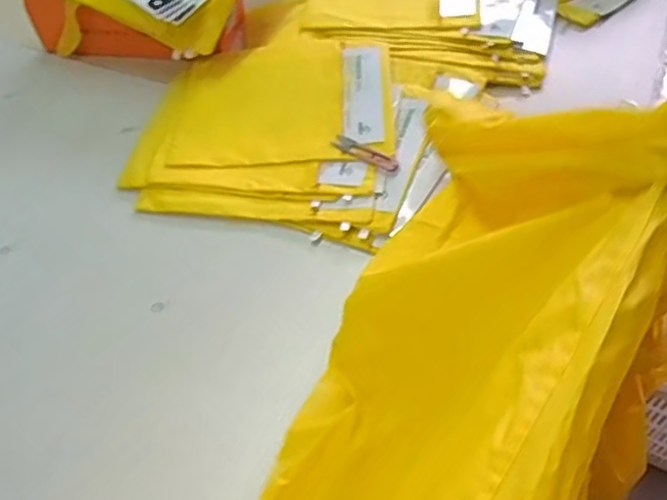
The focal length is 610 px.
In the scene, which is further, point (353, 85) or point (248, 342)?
point (353, 85)

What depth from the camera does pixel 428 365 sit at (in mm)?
492

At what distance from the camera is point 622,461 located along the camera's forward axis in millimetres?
514

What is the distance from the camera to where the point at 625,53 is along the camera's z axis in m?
0.974

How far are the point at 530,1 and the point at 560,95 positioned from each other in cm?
26.2

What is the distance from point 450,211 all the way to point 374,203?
0.541ft

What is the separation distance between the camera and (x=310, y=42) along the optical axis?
3.211 ft

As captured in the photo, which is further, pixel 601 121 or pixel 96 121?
pixel 96 121

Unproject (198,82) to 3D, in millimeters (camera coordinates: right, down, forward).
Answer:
(-201, -252, 934)

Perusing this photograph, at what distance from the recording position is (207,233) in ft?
2.549

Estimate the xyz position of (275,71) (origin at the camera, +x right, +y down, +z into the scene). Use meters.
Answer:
(-0.087, -0.269, 0.932)

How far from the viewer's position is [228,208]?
78.4cm

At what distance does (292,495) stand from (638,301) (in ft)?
0.964

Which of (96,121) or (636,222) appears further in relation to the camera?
(96,121)

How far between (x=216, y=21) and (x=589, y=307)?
764 mm

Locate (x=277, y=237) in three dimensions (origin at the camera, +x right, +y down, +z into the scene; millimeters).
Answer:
(-69, -16, 759)

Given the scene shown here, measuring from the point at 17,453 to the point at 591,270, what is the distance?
22.40 inches

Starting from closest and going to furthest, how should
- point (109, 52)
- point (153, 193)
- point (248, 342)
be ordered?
point (248, 342) < point (153, 193) < point (109, 52)

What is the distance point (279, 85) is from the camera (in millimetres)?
912

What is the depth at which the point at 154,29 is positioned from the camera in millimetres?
919

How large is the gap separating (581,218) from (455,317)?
0.409 ft

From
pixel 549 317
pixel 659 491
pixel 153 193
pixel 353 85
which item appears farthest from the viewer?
pixel 659 491

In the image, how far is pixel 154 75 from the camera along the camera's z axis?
99.0cm
